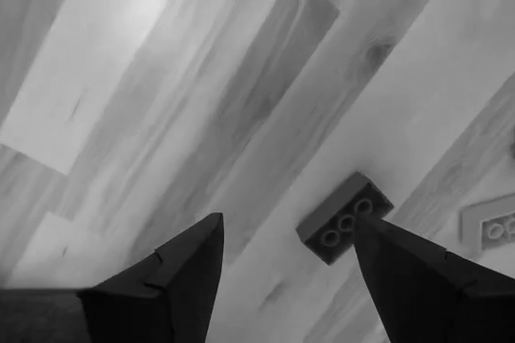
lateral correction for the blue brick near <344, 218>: Right.
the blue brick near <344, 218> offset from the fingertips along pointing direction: 0.10 meters.
